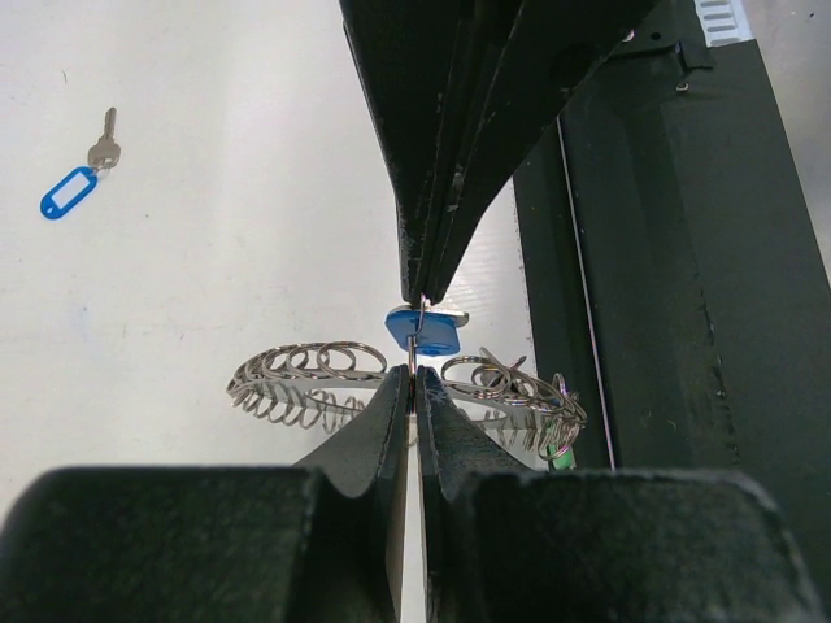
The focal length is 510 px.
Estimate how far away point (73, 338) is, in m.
0.343
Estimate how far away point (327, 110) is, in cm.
36.4
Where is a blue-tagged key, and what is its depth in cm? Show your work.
Pixel: (70, 191)
Opposite edges: (43, 215), (94, 170)
Span in the image = sqrt((94 - 43)**2 + (215 - 170)**2) = 68 px
True span ~ 4.9 cm
Depth = focal length * true span / span in the image = 510 * 4.9 / 68 = 36.8 cm
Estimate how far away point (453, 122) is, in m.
0.096
